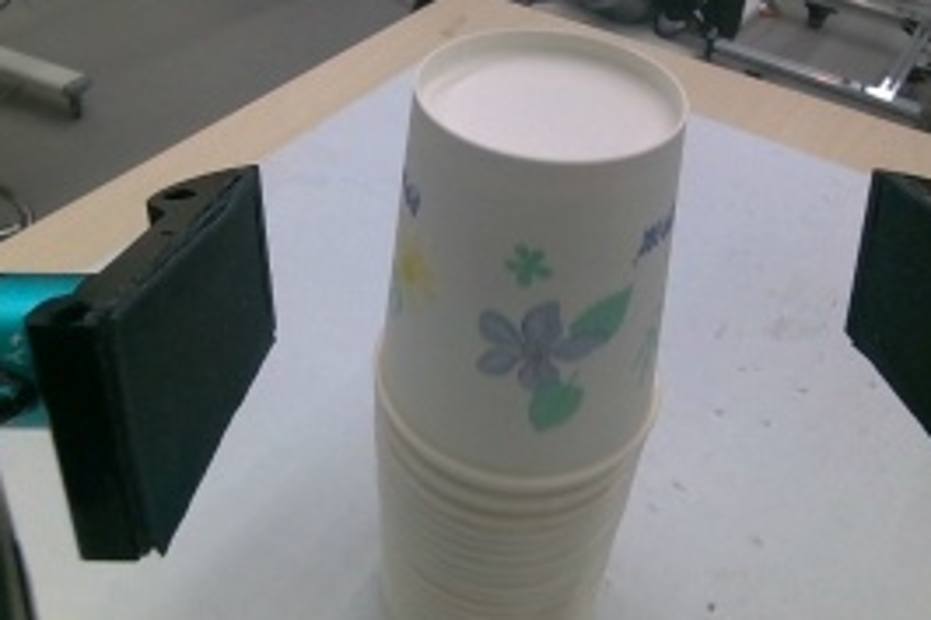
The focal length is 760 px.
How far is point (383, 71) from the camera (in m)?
0.554
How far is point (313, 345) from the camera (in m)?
0.334
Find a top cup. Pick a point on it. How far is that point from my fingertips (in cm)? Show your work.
Where the fingertips would meet: at (558, 252), depth ≈ 11.4 cm
Top cup: at (547, 110), depth ≈ 15.1 cm
Ahead = object depth - fingertip depth = 15.1 - 11.4 = 3.7 cm
Right of the fingertips ≈ 0.1 cm
Down from the fingertips ≈ -2.6 cm
Distance = √(ahead² + right² + down²) = √(3.7² + 0.1² + (-2.6)²) = 4.5 cm
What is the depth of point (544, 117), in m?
0.149
